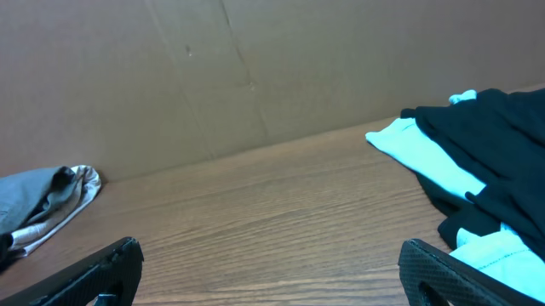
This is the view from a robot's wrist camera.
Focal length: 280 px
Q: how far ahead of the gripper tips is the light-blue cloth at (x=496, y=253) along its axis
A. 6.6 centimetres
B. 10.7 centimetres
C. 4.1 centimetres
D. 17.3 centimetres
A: B
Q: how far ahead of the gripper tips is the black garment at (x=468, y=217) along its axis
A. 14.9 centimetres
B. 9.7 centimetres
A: A
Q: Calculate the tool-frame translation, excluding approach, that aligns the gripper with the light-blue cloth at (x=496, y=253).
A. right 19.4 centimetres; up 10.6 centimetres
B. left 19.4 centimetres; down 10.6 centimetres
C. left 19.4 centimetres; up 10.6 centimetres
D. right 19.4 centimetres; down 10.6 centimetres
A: D
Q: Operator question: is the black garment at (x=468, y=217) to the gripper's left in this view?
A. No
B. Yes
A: A
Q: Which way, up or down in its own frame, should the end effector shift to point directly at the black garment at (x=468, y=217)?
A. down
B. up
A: A
